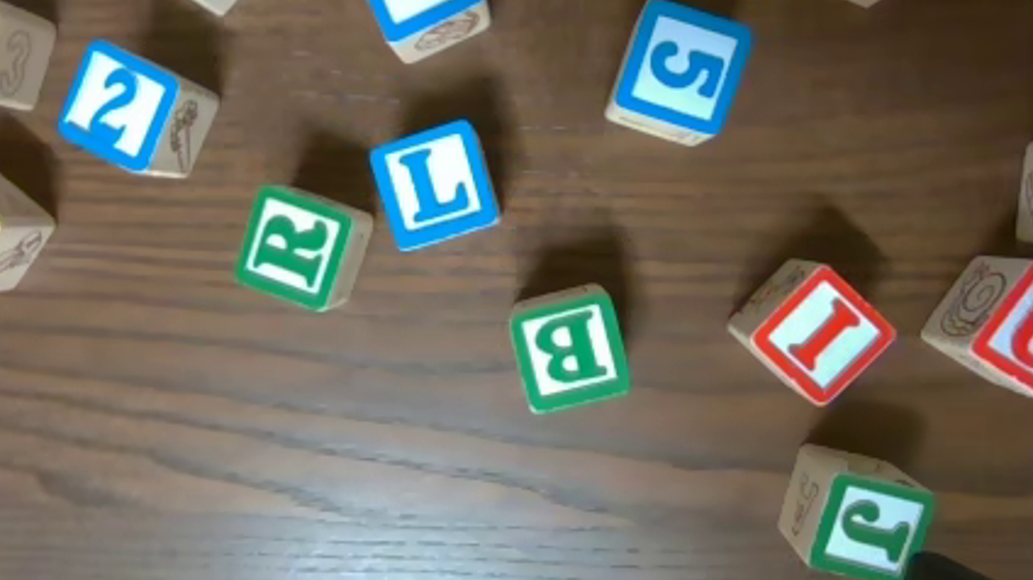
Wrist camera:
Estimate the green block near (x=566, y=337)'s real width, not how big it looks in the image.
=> About 1.2 in.
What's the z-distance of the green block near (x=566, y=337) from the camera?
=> About 8.9 in.
